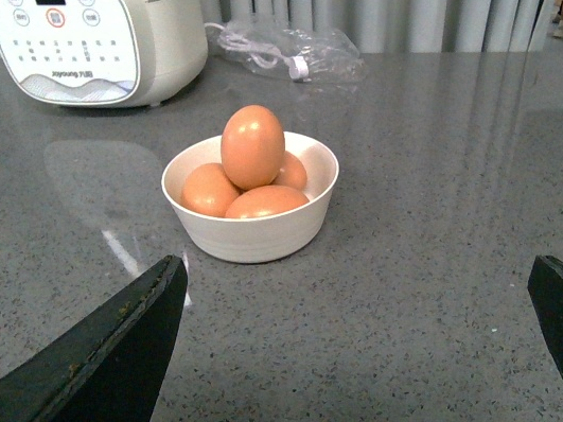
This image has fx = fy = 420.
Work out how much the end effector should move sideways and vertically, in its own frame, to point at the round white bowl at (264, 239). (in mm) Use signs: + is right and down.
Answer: [-39, 89]
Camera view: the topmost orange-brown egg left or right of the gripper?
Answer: left
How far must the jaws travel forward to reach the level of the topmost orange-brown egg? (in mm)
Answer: 162
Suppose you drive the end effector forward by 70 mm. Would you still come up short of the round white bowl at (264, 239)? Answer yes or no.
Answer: Yes.
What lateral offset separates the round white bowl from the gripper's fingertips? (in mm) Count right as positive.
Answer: -39
